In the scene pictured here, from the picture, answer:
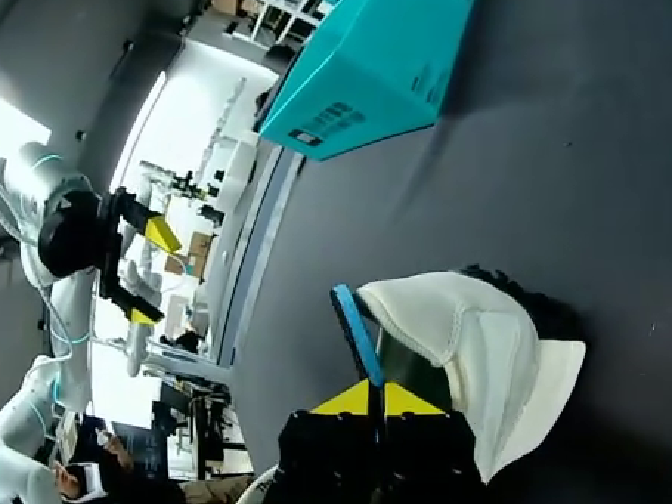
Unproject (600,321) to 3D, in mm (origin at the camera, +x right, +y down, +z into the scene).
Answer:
(143, 37, 121)

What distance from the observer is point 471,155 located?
9.90 inches

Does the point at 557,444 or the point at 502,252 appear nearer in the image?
the point at 557,444

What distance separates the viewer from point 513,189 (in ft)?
0.665

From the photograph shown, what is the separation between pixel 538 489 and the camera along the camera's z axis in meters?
0.113

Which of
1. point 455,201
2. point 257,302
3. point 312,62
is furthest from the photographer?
point 257,302

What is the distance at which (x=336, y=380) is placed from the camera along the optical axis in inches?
13.35

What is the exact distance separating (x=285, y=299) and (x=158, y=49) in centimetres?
510.0

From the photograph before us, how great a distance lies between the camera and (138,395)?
4.085 meters

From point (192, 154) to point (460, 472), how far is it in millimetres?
4818

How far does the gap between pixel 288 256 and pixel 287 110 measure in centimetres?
29.4

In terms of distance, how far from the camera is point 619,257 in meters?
0.119

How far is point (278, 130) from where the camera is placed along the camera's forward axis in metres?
0.516

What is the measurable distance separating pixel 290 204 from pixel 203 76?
455.4cm

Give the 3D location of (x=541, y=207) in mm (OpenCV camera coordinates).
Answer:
(138, -32, 177)

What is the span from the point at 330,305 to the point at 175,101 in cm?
485.4

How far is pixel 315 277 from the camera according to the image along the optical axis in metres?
0.472

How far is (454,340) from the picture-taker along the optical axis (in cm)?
9.9

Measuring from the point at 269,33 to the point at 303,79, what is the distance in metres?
4.481

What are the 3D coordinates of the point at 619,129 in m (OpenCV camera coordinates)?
(0.181, -0.086, 0.128)

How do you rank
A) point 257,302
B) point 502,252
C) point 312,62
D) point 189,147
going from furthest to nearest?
point 189,147
point 257,302
point 312,62
point 502,252

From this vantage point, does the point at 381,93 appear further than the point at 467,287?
Yes

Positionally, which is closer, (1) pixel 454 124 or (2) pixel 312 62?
(1) pixel 454 124
